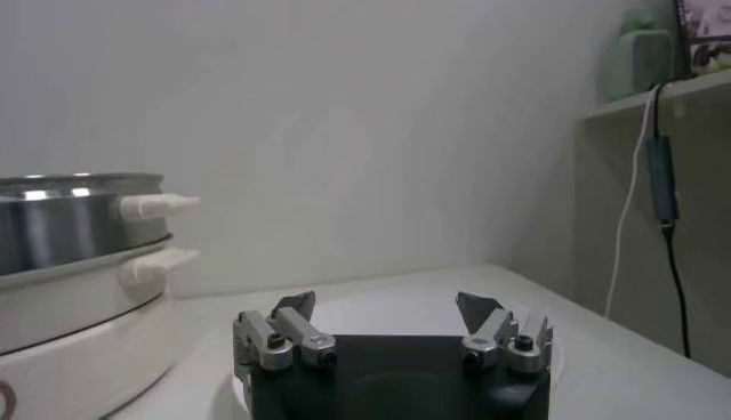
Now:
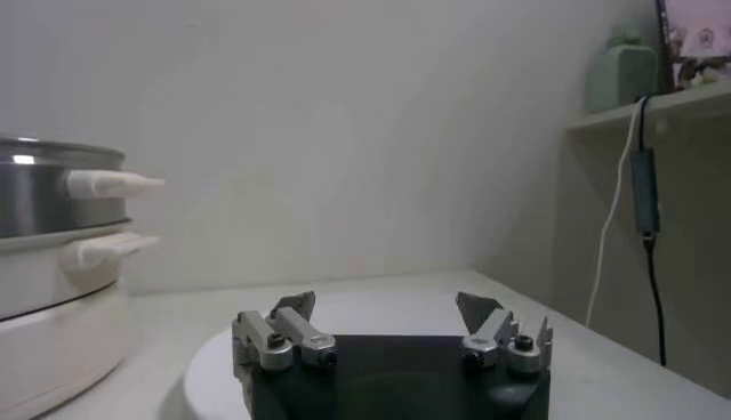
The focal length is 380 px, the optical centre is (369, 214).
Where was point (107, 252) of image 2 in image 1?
[157, 268]
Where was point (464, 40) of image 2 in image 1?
[474, 37]
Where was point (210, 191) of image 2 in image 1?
[238, 199]
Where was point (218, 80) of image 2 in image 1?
[239, 94]
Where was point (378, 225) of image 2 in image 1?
[398, 223]
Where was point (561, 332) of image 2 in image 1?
[576, 324]
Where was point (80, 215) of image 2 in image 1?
[131, 236]
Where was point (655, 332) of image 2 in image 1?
[681, 316]
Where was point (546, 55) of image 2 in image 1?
[558, 45]
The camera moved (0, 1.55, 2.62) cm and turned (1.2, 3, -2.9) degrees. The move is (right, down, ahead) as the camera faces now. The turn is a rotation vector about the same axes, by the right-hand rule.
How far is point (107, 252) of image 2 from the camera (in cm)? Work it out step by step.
In image 1: (157, 268)
Lens distortion: small
Corrected for the turn = (157, 268) rotated by (-1.2, -3, 2.9) degrees = (127, 266)
Shift in x = 127 - 107 = 20 px
Pixels from centre = 127 - 369 = -242 px
Depth = (focal length * move right - pixels from centre * move ahead) / shift = (380 * 0 - (-242) * 2.62) / 20 = (0 - (-634.04)) / 20 = 634.04 / 20 = 31.7 cm
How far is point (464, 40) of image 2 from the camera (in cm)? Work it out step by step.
In image 1: (474, 37)
Lens distortion: small
Corrected for the turn = (474, 37) rotated by (-1.2, -3, 2.9) degrees = (460, 54)
Shift in y = 54 - 40 = 14 px
Pixels from centre = 54 - 214 = -160 px
Depth = (focal length * move down - pixels from centre * move ahead) / shift = (380 * 1.55 - (-160) * 2.62) / 14 = (589 - (-419.2)) / 14 = 1008.2 / 14 = 72.0 cm
